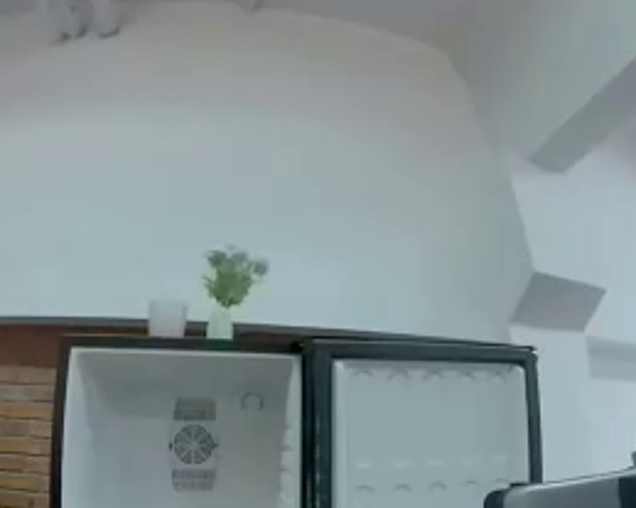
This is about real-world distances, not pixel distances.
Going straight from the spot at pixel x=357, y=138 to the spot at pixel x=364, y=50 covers 0.69 m.
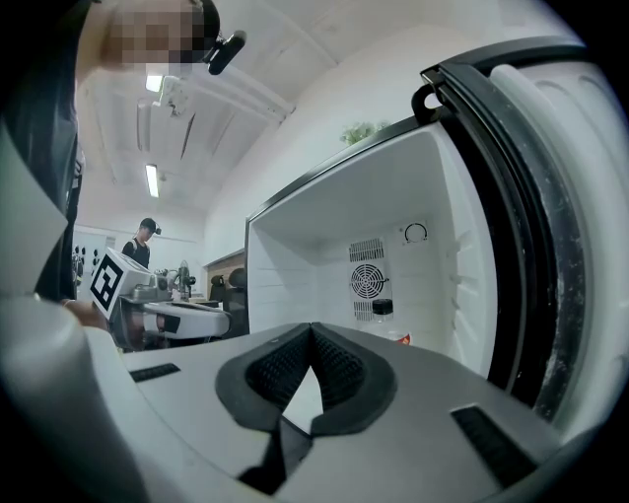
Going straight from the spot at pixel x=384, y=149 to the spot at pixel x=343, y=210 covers 0.14 m.
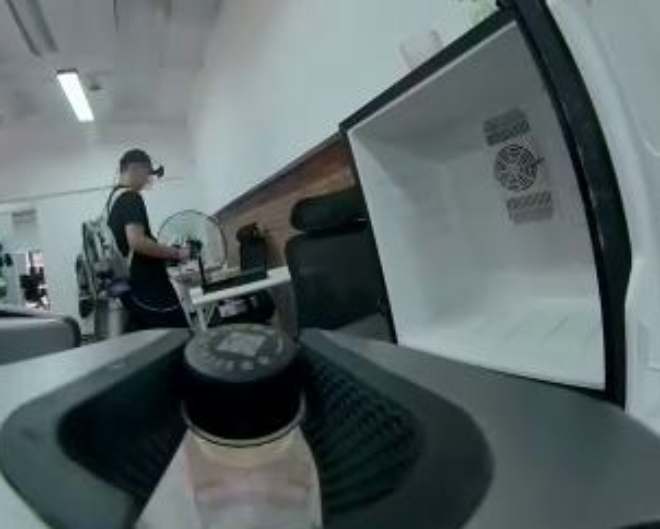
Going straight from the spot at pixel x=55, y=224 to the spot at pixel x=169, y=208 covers 1.70 m.
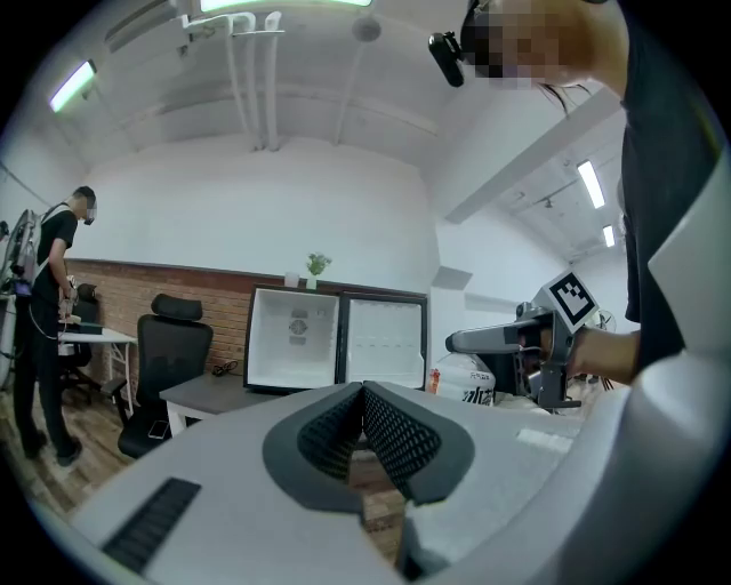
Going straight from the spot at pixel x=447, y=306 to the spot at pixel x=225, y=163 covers 2.70 m.
